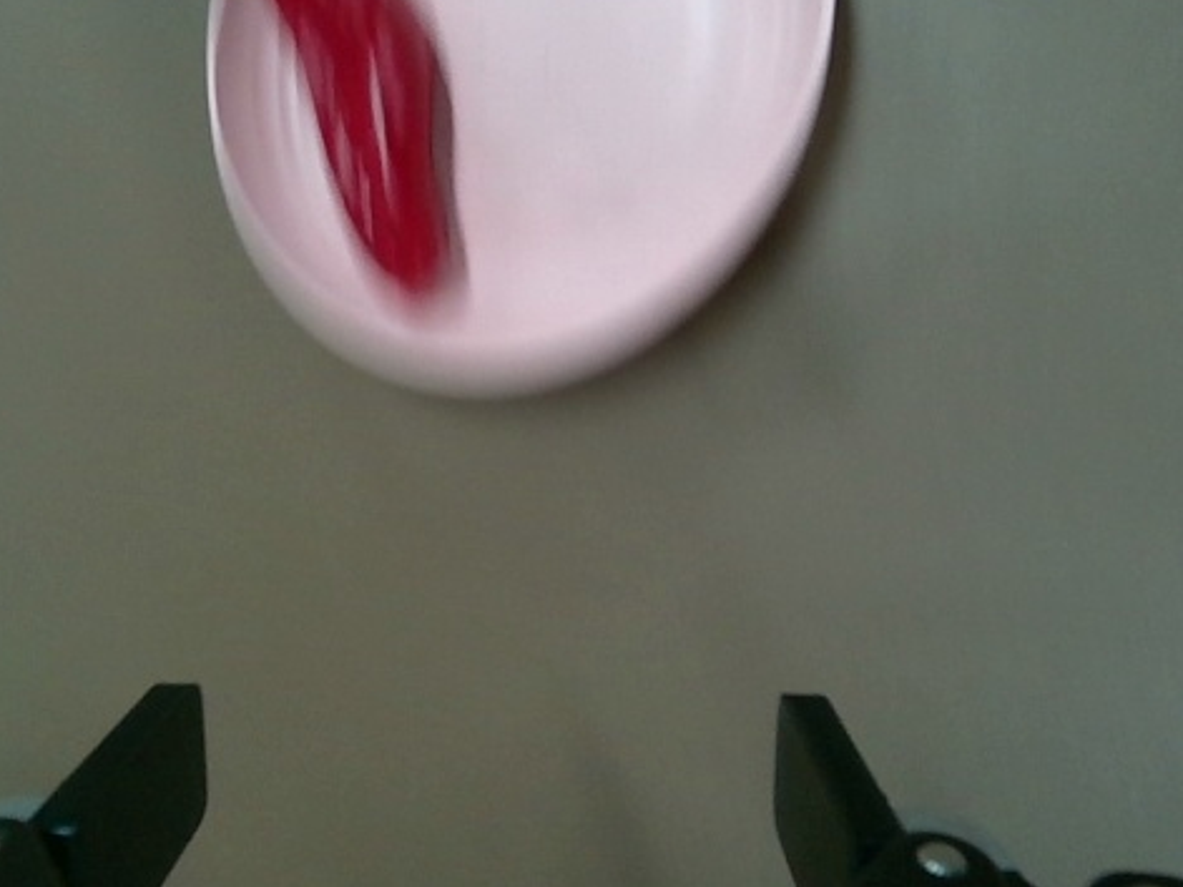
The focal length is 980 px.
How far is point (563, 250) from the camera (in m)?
0.289
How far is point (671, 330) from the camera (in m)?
0.283
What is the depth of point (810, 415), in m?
0.268
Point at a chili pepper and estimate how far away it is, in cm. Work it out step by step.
Location: (370, 61)
Edges: (311, 92), (431, 46)
Size in pixels = sqrt((431 - 311)^2 + (92 - 46)^2) = 129 px
Physical size ≈ 4.0 cm
Distance = focal length * physical size / size in pixels = 980 * 4.0 / 129 = 30.4 cm
